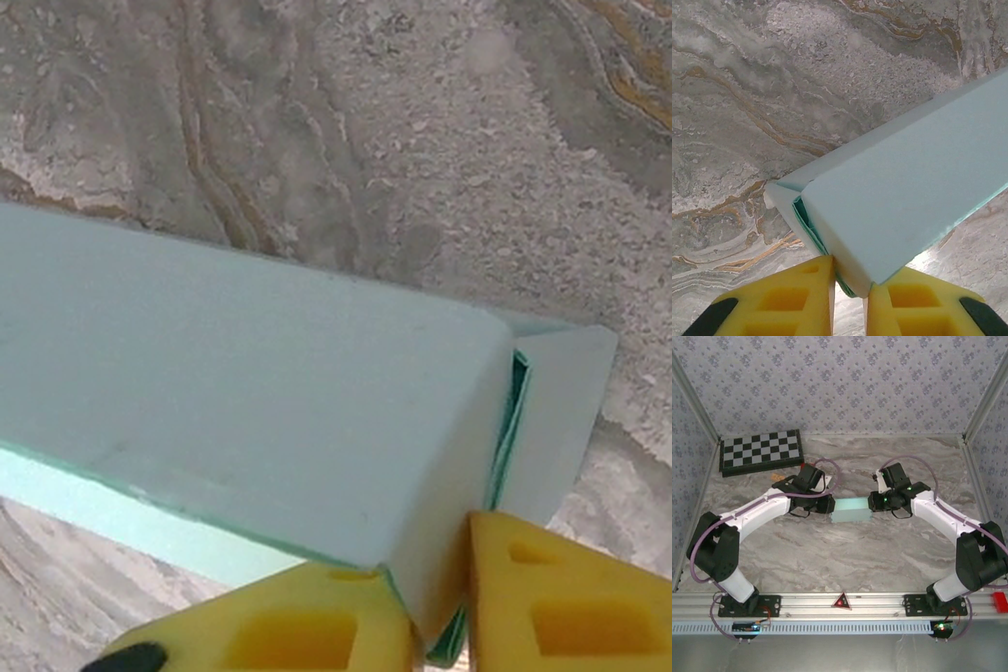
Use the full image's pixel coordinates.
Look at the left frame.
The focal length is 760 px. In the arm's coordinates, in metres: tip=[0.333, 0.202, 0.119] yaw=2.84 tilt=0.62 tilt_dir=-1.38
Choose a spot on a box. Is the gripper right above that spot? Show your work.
Box: at (163, 370)
Going straight down, the gripper lands at: (444, 560)
Gap right in the image: about -0.035 m
Gap up in the image: about 0.024 m
Image right, in the arm's axes = (cos(yaw), sin(yaw)) = (cos(2.84), sin(2.84)) = (-0.955, 0.297)
Image up, in the arm's axes = (-sin(yaw), cos(yaw)) = (-0.297, -0.955)
Move = gap right * image right + gap up * image up = -0.035 * (-0.955, 0.297) + 0.024 * (-0.297, -0.955) = (0.026, -0.033) m
Target = tip + move = (0.333, 0.202) + (0.026, -0.033) = (0.359, 0.169) m
Distance to move = sqrt(0.026^2 + (-0.033)^2) = 0.042 m
Lined up (within 0.02 m)? 0.042 >= 0.02, so no
